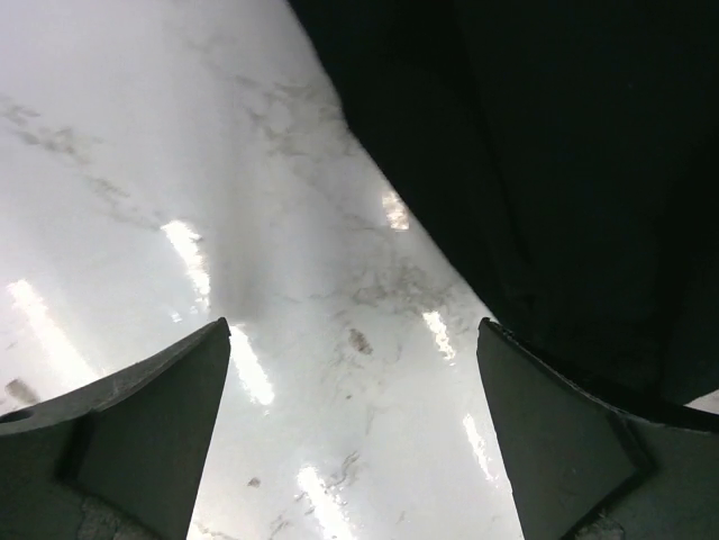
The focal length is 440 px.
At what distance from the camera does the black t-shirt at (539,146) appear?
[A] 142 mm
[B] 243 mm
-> A
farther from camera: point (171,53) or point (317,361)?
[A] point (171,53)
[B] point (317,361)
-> B
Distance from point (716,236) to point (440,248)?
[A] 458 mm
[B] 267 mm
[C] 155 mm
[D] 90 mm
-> D
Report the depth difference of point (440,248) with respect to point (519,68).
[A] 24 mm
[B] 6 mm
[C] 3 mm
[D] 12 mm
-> A
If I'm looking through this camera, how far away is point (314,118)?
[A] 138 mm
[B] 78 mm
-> A
